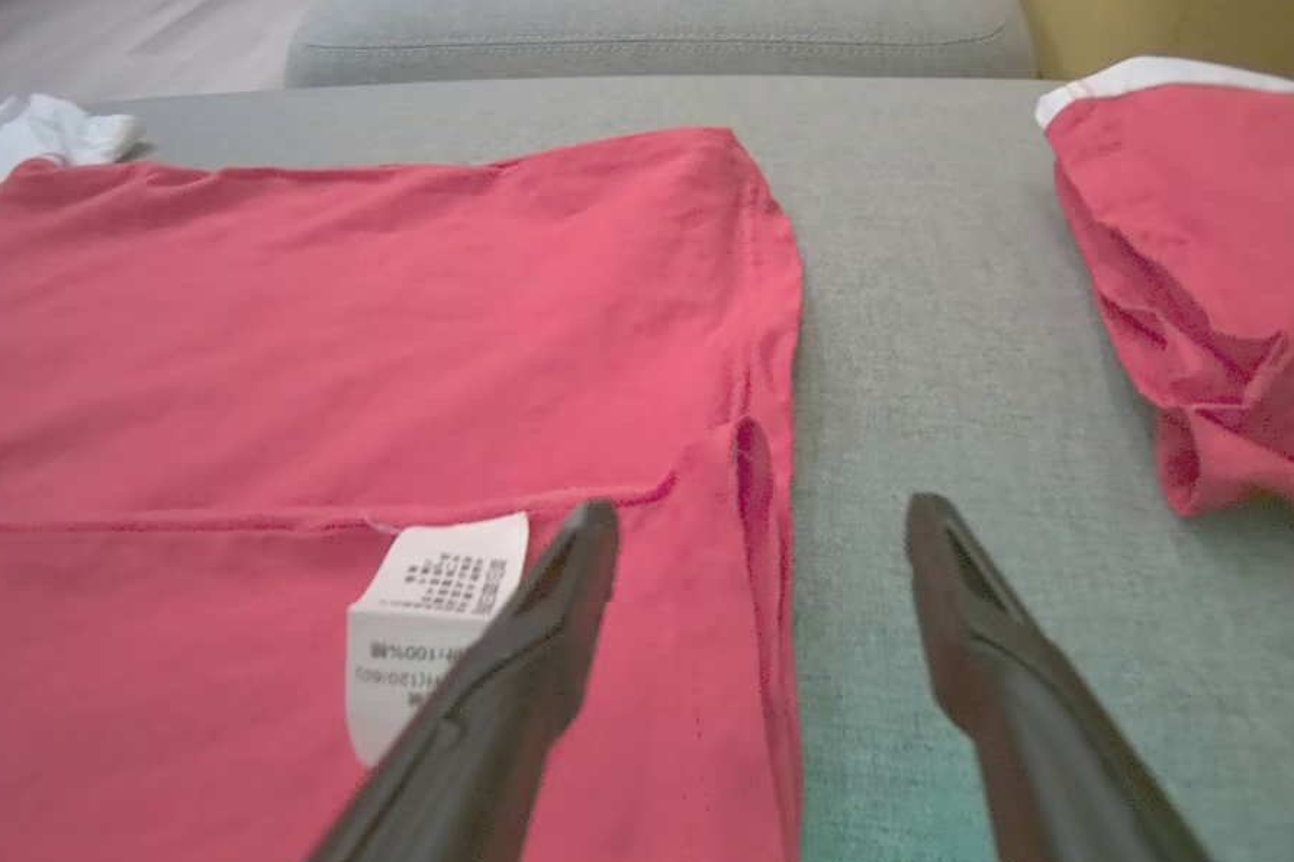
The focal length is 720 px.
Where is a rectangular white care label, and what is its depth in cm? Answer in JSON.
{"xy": [443, 584], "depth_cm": 13.2}
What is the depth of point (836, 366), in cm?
19.0
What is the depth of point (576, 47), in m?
0.47
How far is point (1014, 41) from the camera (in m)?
0.48
